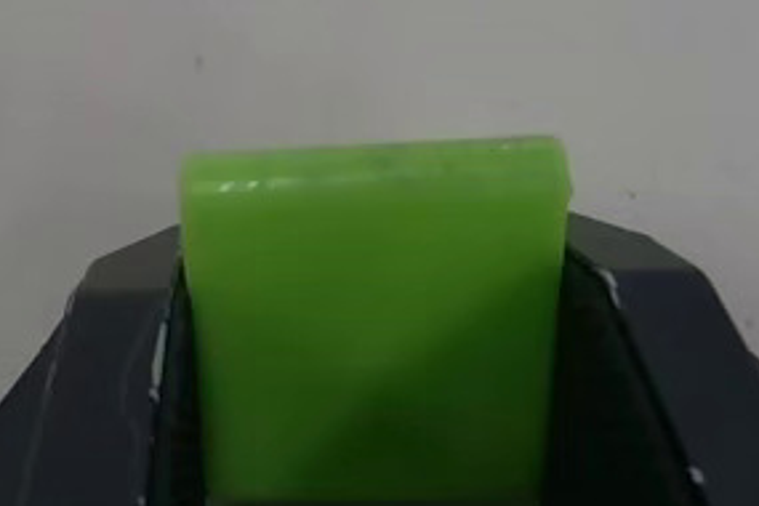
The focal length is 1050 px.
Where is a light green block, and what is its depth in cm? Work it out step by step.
Pixel: (371, 280)
Endpoints: (195, 322), (555, 322)
Apparent size = 555 - 195 = 360 px
Actual size: about 2.8 cm
Distance = focal length * actual size / apparent size = 1050 * 2.8 / 360 = 8.2 cm
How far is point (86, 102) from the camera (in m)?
0.119
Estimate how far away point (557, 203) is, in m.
0.077
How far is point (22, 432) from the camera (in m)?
0.066
